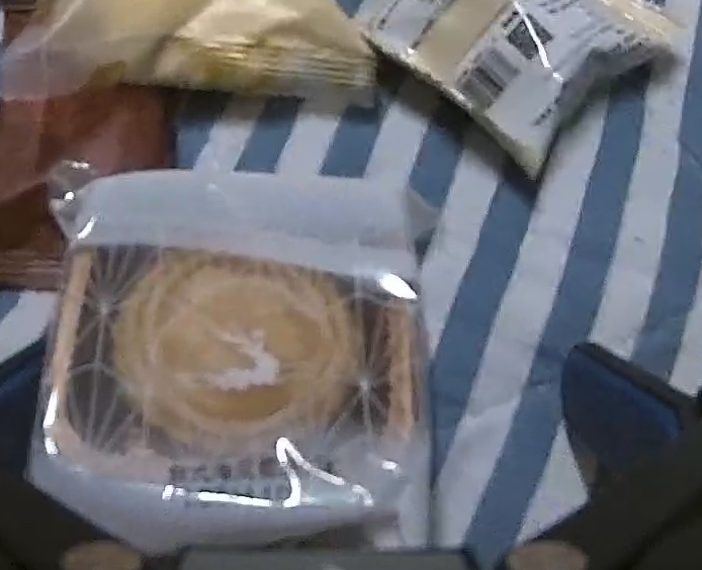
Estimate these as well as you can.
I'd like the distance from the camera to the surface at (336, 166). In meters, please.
It's roughly 0.178 m from the lens.
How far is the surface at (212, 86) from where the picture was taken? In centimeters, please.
Estimated at 17.8 cm.
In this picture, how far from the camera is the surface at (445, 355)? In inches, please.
Estimated at 6.3 in.
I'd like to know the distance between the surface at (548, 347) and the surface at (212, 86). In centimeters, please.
Around 10.1 cm.
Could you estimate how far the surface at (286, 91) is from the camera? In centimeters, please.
It's roughly 18.0 cm from the lens.
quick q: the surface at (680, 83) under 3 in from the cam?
nope
